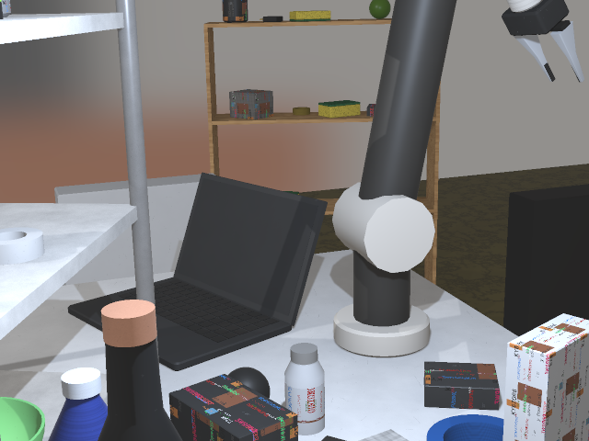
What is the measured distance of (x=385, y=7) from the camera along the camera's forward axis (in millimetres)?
2593

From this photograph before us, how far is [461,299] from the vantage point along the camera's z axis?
358.7 cm

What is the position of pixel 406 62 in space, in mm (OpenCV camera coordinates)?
(141, -200, 1075)

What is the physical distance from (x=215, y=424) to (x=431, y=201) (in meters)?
2.006

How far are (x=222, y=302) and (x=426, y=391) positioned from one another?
0.423 m

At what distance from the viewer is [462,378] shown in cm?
100.8

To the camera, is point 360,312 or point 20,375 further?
point 360,312

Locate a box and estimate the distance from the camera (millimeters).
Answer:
(461, 386), 987 millimeters

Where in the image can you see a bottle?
(306, 389)

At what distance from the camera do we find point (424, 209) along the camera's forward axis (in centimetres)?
110.5

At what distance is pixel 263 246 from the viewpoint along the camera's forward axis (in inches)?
51.09

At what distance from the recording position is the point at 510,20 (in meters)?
1.155

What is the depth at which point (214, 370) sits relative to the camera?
1.106 metres

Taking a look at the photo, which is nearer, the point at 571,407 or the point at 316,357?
the point at 571,407

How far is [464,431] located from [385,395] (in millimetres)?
139

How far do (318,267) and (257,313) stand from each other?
0.893 feet

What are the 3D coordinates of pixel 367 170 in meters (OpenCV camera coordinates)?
(0.096, -0.066, 1.120)

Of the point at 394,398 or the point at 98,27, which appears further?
the point at 394,398

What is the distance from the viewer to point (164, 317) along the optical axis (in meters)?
1.261
